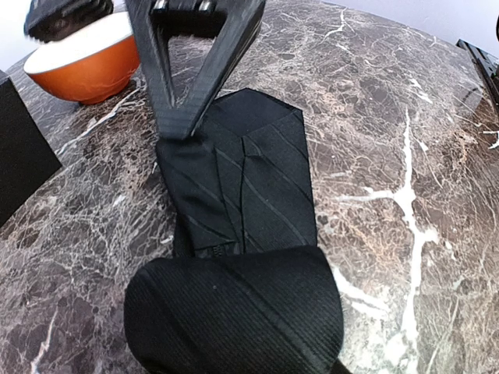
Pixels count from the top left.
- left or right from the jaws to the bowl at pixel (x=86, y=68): left
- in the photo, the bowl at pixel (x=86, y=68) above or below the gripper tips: above
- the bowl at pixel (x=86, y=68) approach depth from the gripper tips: 11 cm
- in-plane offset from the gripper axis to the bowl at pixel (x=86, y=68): 11 cm to the left and 10 cm up
